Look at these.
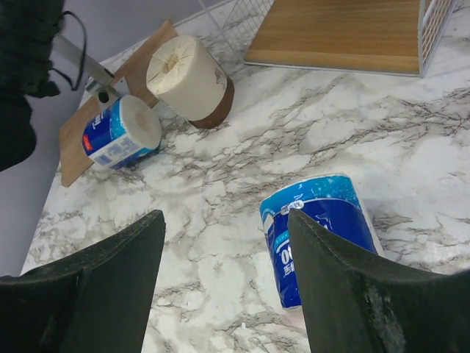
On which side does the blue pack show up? Right.
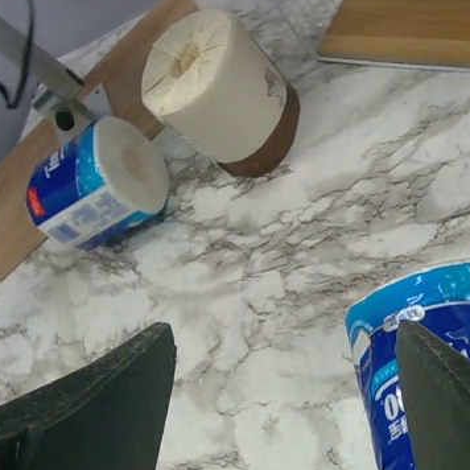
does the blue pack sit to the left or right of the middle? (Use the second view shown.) Right.
